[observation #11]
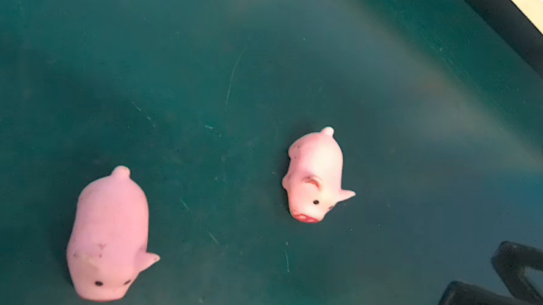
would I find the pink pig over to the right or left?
left
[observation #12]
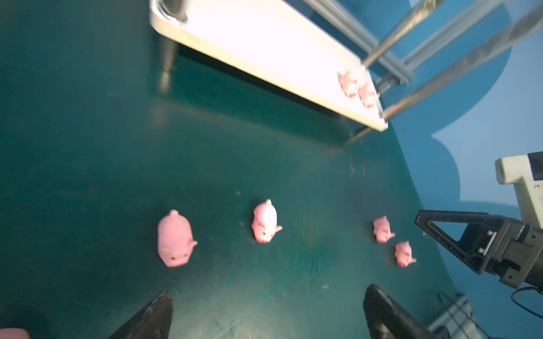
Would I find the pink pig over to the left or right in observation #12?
left
